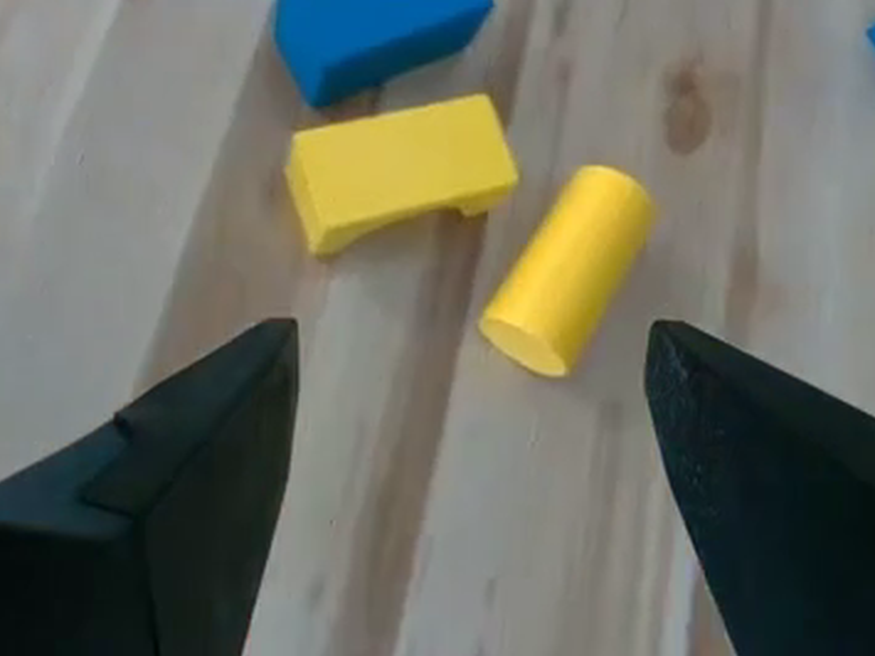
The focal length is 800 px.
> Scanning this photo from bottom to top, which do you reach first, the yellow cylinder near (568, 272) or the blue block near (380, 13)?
the yellow cylinder
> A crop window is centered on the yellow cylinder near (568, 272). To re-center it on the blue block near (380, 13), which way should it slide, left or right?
left
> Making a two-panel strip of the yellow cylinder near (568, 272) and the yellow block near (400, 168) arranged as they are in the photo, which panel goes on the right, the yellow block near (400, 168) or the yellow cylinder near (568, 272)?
the yellow cylinder
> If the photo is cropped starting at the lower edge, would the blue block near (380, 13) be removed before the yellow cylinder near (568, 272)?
no
